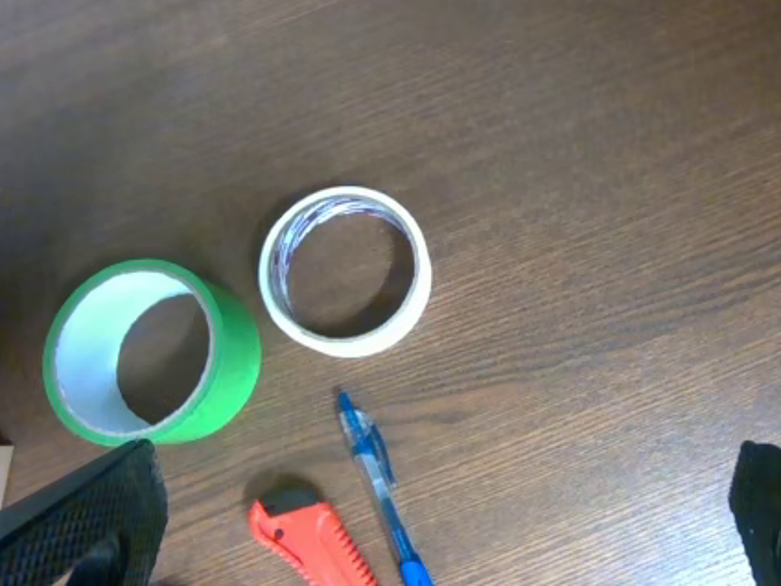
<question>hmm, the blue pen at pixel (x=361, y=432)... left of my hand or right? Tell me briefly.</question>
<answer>Left!</answer>
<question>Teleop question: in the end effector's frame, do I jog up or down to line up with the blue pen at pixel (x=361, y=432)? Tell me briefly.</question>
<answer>Shift down.</answer>
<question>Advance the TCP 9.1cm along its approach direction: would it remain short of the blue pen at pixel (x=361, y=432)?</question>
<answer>Yep.</answer>
